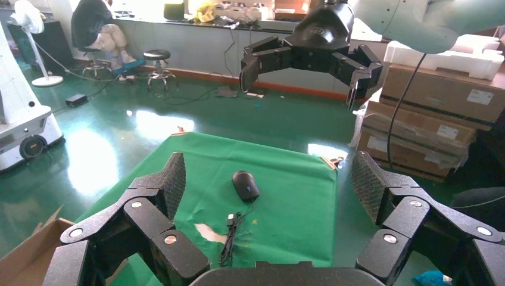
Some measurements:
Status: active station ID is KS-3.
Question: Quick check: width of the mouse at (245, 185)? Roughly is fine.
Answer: 6 centimeters

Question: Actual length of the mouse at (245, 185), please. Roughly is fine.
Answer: 9 centimeters

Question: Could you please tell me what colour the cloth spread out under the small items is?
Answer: The cloth is green.

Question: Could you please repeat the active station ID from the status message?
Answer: The active station ID is KS-3.

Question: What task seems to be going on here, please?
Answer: A robot seems to be getting ready to pick up items from a covered work surface.

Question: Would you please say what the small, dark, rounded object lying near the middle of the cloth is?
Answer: It is a computer mouse.

